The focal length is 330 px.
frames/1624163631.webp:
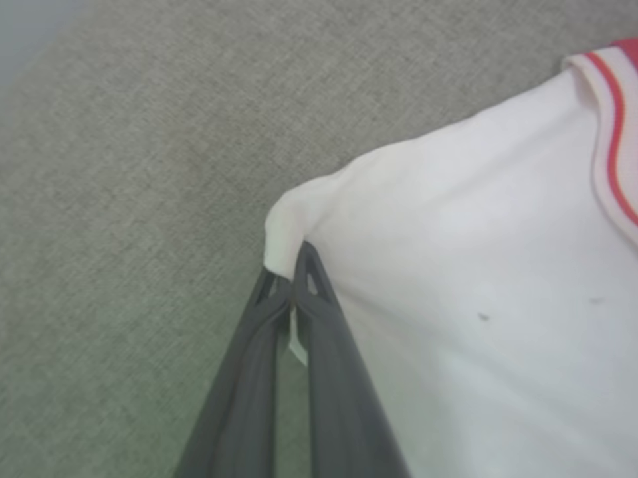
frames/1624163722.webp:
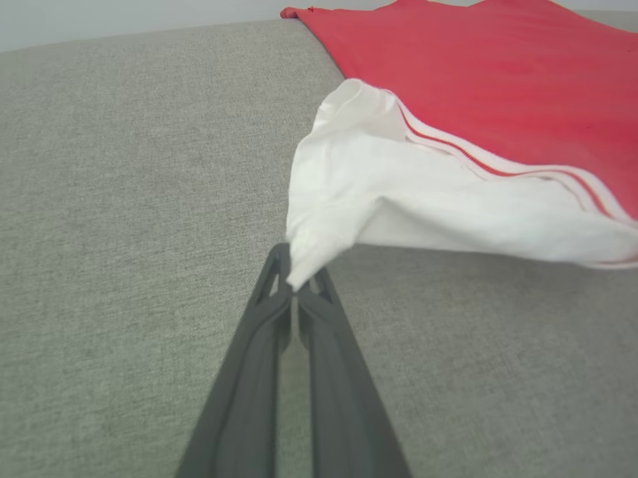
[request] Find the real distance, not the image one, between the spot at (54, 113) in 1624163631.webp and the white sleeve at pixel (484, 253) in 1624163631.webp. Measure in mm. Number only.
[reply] 156
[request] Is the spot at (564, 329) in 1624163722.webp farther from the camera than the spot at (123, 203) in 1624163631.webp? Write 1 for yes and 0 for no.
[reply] 1
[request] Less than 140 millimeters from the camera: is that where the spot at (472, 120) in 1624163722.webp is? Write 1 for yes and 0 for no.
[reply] 0
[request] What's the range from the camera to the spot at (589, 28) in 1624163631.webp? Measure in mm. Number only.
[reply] 109
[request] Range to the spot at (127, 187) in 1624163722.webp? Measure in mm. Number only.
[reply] 171
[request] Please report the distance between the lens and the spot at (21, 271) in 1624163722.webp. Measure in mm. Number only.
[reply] 142
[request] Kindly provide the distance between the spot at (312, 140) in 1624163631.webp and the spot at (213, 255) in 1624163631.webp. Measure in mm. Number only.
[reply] 48
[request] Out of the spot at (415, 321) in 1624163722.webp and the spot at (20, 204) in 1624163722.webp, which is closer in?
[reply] spot at (415, 321) in 1624163722.webp
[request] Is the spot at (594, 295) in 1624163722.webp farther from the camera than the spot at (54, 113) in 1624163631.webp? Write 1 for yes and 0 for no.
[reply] 1
